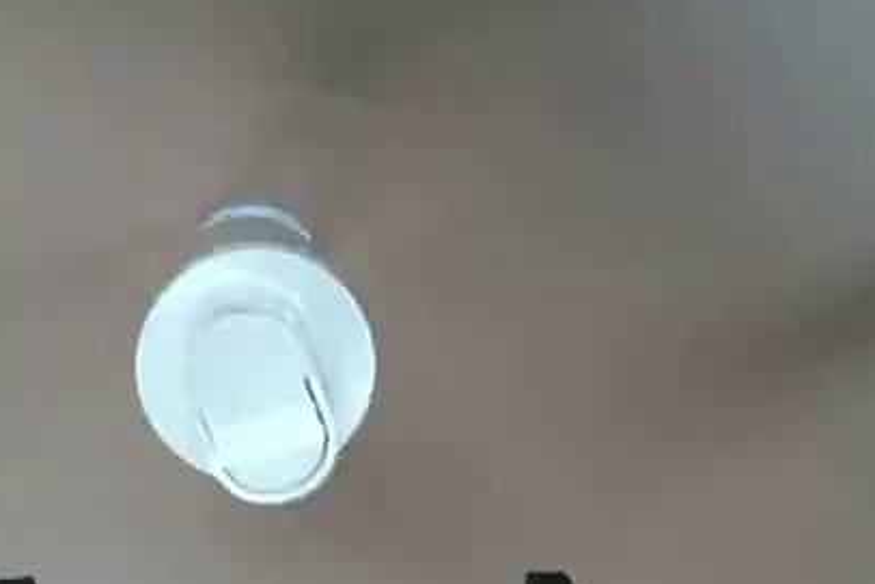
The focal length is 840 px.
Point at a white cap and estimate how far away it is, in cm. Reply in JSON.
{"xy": [255, 345], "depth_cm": 17.1}
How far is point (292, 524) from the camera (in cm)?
44.8
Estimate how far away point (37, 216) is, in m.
0.41
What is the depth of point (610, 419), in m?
0.46
